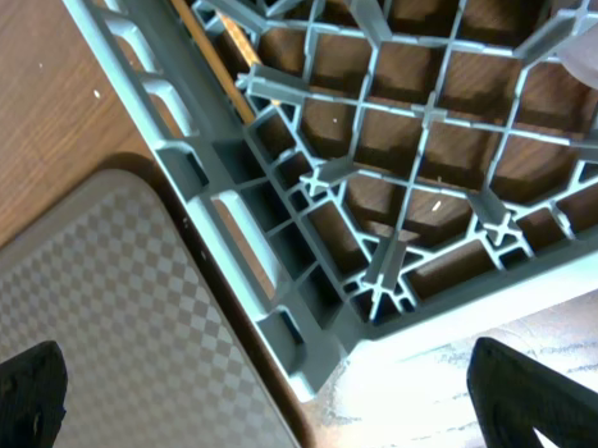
sensor-to-spot at [295, 138] distance - 0.26 m
camera distance difference the spot at [59, 324] vs the spot at [396, 396] - 0.08 m
the spot at [549, 338] camera distance - 0.26 m
